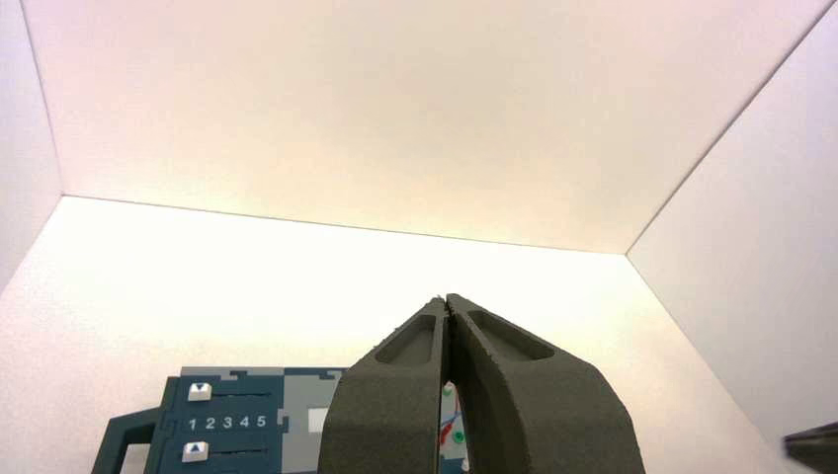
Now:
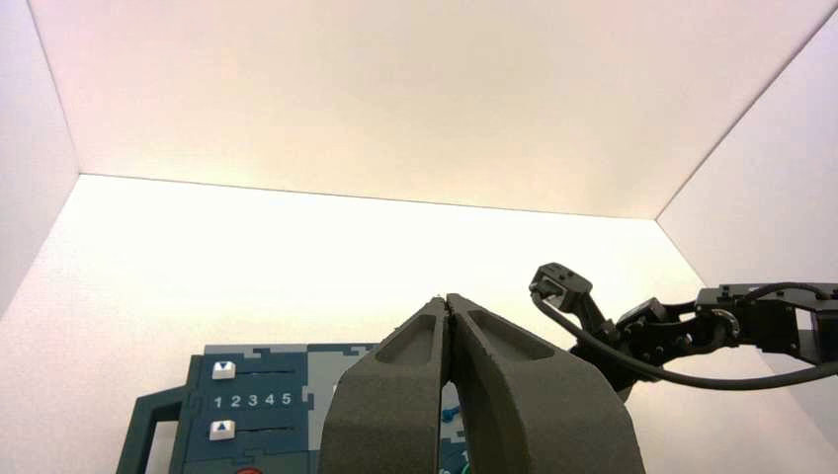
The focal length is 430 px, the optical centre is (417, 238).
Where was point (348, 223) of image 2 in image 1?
[329, 250]
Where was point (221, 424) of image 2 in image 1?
[195, 445]
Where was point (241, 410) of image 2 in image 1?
[215, 432]
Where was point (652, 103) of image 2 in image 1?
[621, 145]
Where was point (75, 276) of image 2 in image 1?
[53, 296]
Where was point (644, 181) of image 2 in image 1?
[615, 218]
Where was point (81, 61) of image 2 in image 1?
[76, 86]
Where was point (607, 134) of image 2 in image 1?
[579, 173]
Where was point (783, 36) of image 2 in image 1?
[736, 90]
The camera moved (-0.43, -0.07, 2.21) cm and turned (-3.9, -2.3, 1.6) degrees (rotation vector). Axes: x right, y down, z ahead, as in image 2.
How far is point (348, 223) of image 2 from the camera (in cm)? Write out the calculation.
Same point in image 1: (329, 250)
Lens distortion: small
Without the rotation = (329, 250) rotated by (3.9, 2.3, -1.6) degrees = (347, 223)
Parallax in x = 347 − 348 = -1 px, too small to triangulate
Depth ≈ 72.3 cm
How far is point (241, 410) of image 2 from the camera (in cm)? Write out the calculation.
Same point in image 1: (215, 432)
Lens distortion: small
Without the rotation = (215, 432) rotated by (3.9, 2.3, -1.6) degrees = (246, 400)
Parallax in y = 400 − 410 = -10 px
Pixels from centre = 400 − 238 = 162 px
Depth = (focal length × move down − pixels from centre × move ahead) ÷ parallax = (430 × (-0.07) − 162 × 2.21) ÷ (-10) = (-30.1 − 358.02) ÷ (-10) = -388.12 ÷ (-10) = 38.8 cm
